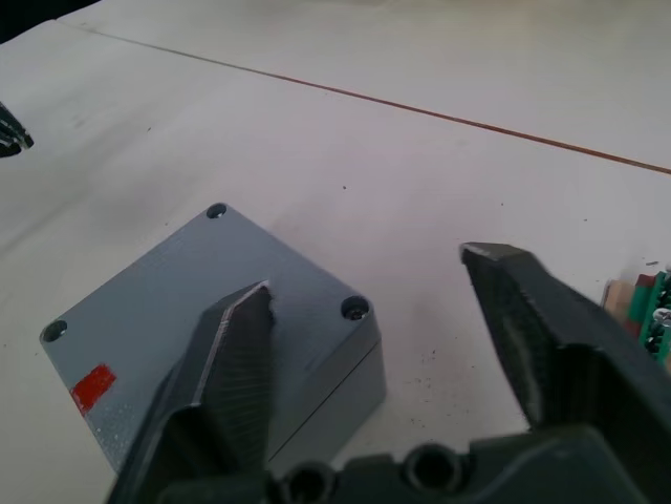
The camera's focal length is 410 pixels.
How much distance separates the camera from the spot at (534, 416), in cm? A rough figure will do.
7 cm
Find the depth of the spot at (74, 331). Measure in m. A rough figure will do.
0.11 m
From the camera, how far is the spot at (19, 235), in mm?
226 mm
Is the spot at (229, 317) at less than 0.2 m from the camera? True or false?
True
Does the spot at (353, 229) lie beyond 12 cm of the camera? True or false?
True
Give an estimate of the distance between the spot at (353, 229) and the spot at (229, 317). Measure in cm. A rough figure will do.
12 cm
